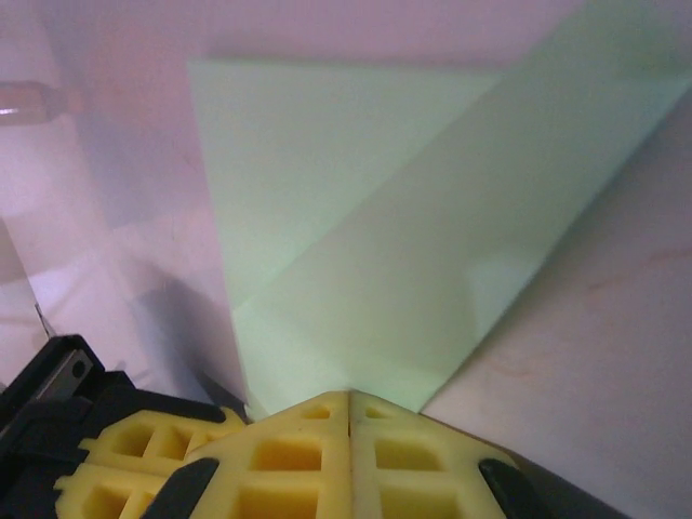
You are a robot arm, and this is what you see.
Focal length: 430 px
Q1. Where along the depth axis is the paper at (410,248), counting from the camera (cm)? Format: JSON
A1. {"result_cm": 7}

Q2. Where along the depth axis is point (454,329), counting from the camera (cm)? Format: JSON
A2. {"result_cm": 7}

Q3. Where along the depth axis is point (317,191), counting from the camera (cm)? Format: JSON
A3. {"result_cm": 8}

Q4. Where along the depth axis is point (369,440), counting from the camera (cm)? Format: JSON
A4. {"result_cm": 7}

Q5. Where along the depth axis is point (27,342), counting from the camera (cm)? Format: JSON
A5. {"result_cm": 63}

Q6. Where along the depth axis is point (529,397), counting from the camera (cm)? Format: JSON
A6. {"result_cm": 6}

